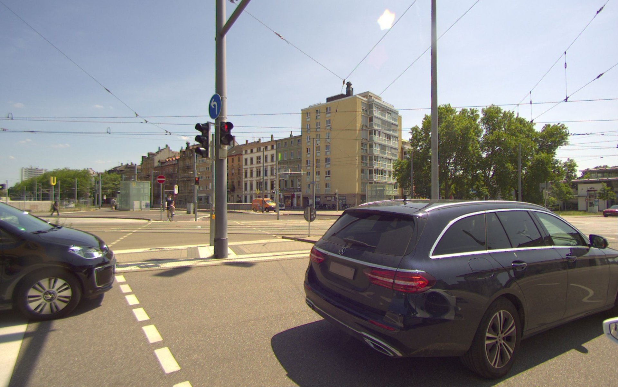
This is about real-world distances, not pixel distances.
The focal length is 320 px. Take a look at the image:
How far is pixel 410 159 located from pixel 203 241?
5743cm

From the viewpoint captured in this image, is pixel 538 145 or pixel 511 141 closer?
pixel 511 141

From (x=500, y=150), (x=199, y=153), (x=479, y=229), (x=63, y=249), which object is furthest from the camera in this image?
(x=500, y=150)

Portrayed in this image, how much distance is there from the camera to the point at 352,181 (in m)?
65.3

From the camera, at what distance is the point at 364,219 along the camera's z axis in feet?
9.01

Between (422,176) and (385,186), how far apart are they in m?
12.9

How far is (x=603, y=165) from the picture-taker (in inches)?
3119

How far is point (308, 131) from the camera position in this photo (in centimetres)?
7356

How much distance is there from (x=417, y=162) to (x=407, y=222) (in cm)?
6325

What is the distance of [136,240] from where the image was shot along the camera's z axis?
1117 cm

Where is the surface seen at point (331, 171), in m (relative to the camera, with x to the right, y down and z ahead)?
(4.30, -5.03, 69.04)

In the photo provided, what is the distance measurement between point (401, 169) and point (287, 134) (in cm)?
2963

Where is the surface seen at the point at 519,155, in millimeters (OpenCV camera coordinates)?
(37578, -6972, 57376)

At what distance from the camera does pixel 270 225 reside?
57.7 feet

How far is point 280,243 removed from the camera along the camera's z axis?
33.2 feet

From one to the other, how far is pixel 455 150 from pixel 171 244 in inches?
2221

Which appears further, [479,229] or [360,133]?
[360,133]

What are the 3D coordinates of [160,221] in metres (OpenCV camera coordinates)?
(-9.91, 1.61, 20.74)

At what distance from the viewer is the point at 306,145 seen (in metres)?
74.2

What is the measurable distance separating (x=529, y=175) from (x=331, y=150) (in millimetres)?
38374

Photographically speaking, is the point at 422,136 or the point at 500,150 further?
the point at 422,136

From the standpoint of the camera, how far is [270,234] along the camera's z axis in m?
13.0

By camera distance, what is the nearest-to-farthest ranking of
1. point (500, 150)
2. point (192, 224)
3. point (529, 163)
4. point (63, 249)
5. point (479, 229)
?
1. point (479, 229)
2. point (63, 249)
3. point (192, 224)
4. point (500, 150)
5. point (529, 163)
